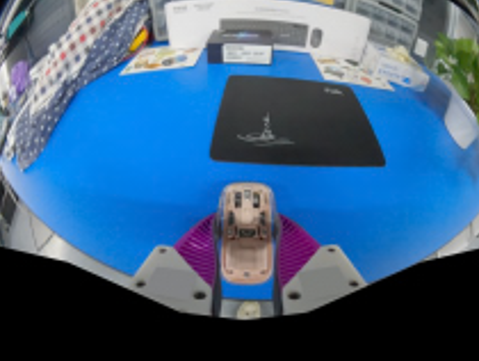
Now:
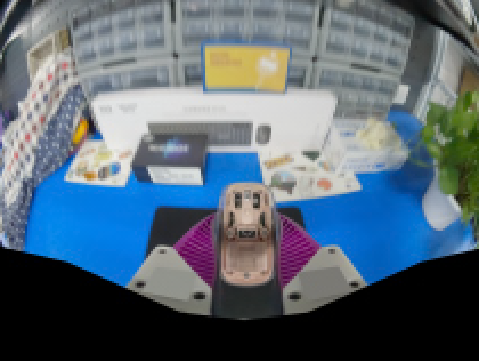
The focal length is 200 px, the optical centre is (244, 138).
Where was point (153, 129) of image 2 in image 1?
[224, 25]
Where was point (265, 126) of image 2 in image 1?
[318, 31]
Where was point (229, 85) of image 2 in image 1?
out of view
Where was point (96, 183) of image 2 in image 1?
[161, 69]
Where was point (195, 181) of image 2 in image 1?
[263, 60]
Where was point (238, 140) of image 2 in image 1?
[296, 40]
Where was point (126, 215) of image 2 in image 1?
[198, 83]
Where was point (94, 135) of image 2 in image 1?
[153, 44]
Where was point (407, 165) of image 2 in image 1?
[428, 91]
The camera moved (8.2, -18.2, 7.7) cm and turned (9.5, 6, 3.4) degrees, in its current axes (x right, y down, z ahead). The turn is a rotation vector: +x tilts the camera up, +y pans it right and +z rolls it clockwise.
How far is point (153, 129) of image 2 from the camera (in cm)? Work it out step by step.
In image 1: (224, 25)
Lens distortion: too large to triangulate
Estimated depth ≈ 39.6 cm
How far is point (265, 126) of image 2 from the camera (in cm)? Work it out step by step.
In image 1: (318, 31)
Lens distortion: too large to triangulate
Estimated depth ≈ 41.0 cm
